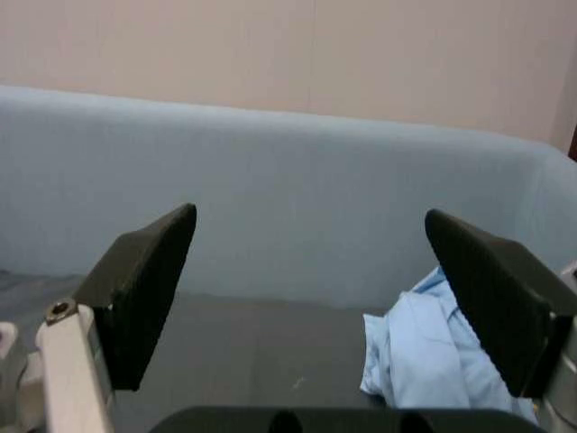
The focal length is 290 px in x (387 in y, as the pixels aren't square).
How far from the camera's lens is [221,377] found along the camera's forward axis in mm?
518

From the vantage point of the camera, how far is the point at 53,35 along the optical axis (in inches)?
31.21

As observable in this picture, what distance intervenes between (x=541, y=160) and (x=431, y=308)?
1.762ft

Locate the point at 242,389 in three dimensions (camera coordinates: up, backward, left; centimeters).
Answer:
(-22.1, -50.5, 7.3)

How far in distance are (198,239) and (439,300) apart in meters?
0.575

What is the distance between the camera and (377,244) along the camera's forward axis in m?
0.788

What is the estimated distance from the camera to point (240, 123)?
734mm

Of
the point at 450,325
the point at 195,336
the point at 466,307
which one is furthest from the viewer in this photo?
the point at 195,336

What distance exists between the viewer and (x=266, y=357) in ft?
1.909

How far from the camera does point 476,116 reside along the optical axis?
0.836 m

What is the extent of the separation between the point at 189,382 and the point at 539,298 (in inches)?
20.51

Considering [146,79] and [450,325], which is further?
[146,79]

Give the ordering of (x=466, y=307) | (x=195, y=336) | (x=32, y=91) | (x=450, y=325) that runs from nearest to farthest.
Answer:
1. (x=466, y=307)
2. (x=450, y=325)
3. (x=195, y=336)
4. (x=32, y=91)

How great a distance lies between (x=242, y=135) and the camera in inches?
28.90

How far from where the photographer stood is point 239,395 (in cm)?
49.1

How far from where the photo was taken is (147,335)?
9.1 cm

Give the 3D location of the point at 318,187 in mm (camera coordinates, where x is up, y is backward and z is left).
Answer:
(62, -759, -86)

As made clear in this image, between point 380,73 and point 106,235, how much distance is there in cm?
82.0

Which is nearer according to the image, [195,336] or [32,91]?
[195,336]

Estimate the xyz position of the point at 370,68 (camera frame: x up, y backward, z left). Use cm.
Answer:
(31.5, -81.1, -23.9)

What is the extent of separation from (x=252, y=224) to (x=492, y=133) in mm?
723

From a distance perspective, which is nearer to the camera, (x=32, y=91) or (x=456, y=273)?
(x=456, y=273)

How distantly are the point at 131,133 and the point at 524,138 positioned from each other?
109.5 cm
